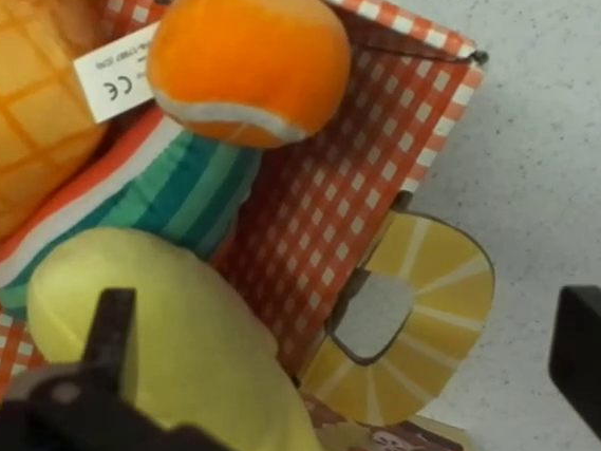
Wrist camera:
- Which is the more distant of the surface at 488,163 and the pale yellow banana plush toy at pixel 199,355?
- The surface at 488,163, it's more distant.
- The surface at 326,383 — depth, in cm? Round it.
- The surface at 326,383 sits about 27 cm away.
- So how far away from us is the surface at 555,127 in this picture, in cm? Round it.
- Looks like 35 cm.
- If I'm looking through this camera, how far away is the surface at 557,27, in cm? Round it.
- Approximately 33 cm.
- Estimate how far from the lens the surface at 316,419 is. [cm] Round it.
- 37 cm, roughly.
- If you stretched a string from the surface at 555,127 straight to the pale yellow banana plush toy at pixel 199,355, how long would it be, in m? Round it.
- Looks like 0.21 m.
